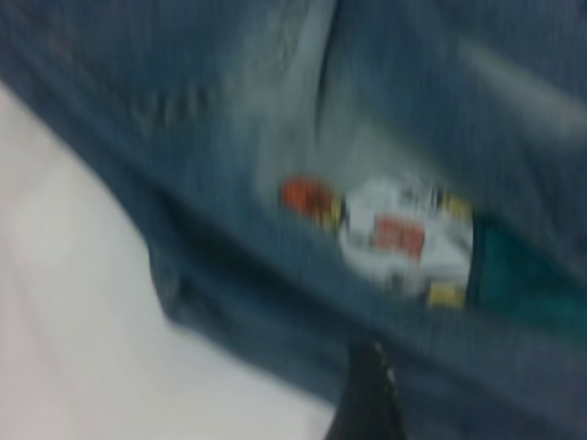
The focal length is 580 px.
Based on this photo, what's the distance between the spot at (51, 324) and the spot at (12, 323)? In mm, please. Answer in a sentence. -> The estimated distance from the spot at (12, 323) to the spot at (51, 324) is 20 mm.
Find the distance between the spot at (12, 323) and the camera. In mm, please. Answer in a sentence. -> The depth of the spot at (12, 323) is 286 mm.
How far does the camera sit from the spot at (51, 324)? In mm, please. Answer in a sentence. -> Judging by eye, the spot at (51, 324) is 284 mm from the camera.
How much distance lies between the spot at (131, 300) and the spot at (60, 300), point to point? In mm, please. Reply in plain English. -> Straight-line distance, the spot at (131, 300) to the spot at (60, 300): 35 mm.
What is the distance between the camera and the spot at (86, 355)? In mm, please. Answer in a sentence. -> From where the picture was taken, the spot at (86, 355) is about 279 mm away.
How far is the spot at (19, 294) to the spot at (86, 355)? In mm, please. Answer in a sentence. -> The real-world distance between the spot at (19, 294) and the spot at (86, 355) is approximately 46 mm.
